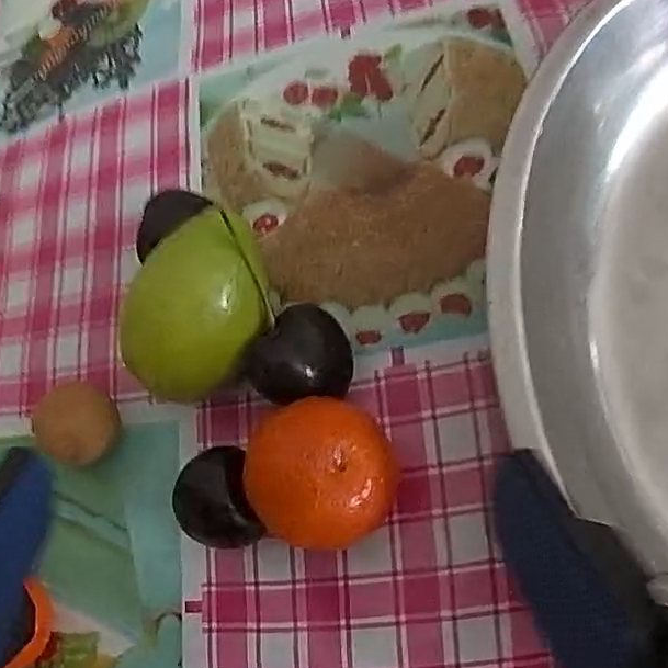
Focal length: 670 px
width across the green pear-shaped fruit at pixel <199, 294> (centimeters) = 4
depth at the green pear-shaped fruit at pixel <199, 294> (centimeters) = 17
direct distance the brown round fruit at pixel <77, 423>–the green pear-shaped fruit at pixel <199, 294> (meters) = 0.06
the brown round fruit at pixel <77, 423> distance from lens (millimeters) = 187
